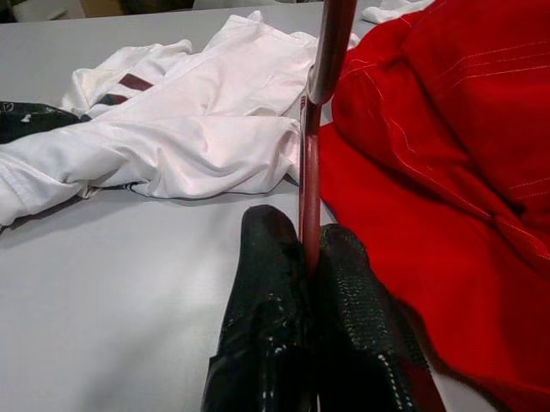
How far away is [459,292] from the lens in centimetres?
17.0

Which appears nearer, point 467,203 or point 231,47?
point 467,203

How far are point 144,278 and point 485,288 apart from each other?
0.176 meters

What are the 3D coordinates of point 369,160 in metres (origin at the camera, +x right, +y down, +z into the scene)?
(0.070, -0.030, 0.253)

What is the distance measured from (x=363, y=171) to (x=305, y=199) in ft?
0.584

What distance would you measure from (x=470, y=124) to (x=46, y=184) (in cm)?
27.0

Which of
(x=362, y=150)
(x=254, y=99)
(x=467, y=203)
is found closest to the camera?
(x=467, y=203)

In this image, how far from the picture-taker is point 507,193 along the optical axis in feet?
0.629

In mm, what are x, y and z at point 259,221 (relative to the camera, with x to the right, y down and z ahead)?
(-3, 4, 82)

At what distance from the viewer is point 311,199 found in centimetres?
7.7

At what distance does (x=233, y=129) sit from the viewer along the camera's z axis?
26.9 cm

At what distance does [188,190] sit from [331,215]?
98mm

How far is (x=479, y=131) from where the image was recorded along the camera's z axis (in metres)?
0.208

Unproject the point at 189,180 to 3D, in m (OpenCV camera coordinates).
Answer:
(-0.059, -0.015, 0.246)

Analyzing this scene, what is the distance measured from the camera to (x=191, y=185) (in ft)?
0.795

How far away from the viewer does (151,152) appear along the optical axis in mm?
252

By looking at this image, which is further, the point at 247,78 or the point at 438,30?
the point at 247,78

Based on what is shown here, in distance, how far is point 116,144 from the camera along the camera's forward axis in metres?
0.240

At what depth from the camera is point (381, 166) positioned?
0.247 m

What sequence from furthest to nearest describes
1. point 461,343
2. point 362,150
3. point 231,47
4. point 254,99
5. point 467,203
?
point 231,47 → point 254,99 → point 362,150 → point 467,203 → point 461,343

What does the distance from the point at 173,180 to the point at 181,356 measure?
123 mm

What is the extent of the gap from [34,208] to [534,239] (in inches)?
11.28

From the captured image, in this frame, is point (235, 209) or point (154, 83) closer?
point (235, 209)
